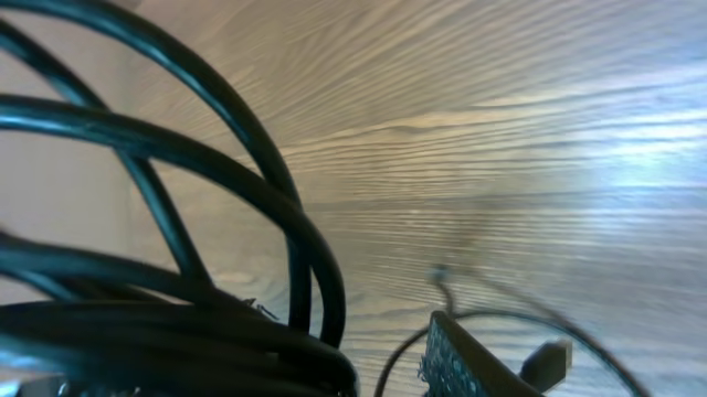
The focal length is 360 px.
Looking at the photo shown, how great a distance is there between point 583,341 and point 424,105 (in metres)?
0.210

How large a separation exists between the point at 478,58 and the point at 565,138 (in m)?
0.091

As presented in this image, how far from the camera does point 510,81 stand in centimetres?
26.4

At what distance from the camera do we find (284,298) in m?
0.431

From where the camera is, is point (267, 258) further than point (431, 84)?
Yes

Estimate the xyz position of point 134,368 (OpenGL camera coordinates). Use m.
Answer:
(-0.038, -0.030, -0.062)

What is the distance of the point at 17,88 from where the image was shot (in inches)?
25.92

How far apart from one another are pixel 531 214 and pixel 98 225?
81.8 cm

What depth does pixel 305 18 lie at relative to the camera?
0.412m

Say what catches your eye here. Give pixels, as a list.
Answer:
- small plug (544, 358)

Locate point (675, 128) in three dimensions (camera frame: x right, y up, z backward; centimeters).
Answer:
(18.7, 3.9, -20.5)

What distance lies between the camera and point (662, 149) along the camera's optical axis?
208mm

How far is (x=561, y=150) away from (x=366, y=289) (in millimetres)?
207

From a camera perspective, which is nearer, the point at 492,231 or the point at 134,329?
the point at 134,329

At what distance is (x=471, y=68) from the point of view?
28.4cm

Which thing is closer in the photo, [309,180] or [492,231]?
[492,231]

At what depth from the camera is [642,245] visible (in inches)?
8.40

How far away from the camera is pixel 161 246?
0.664m
